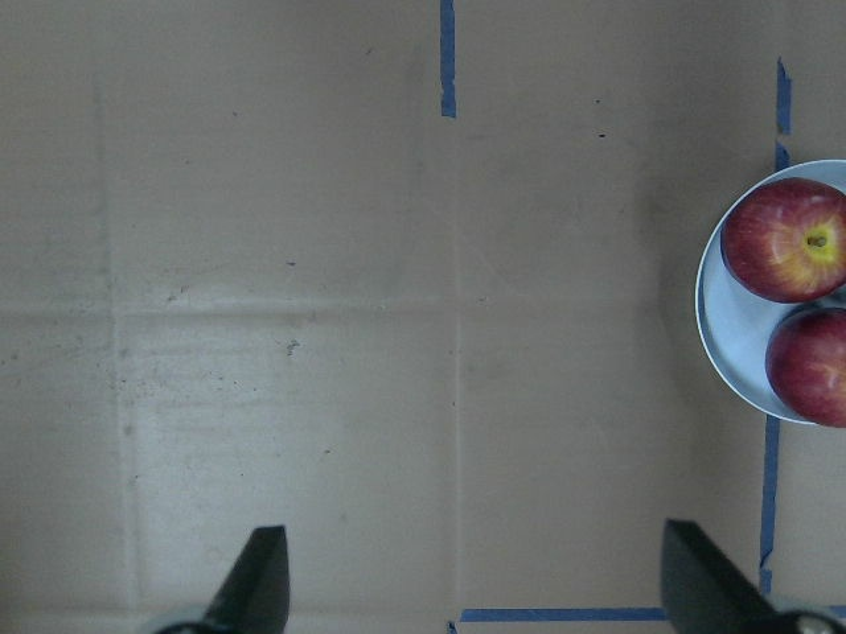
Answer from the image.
[request] you're the gripper. is the plate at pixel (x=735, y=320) less than 0.18 m from your fingertips?
[reply] nope
[request] By how much, and which way, is the apple at pixel (x=783, y=237) off to the side of the gripper? Measure in meters.
[reply] right 0.198
[request] How much more must the gripper move forward for its fingers to be level with the apple at pixel (x=783, y=237)? Measure in meters. Leave out the unit.
[reply] 0.214
[request] Need the vertical delta between the gripper's pointing axis and the apple at pixel (x=783, y=237) in end-effector coordinates. Measure in meters.
[reply] up 0.085
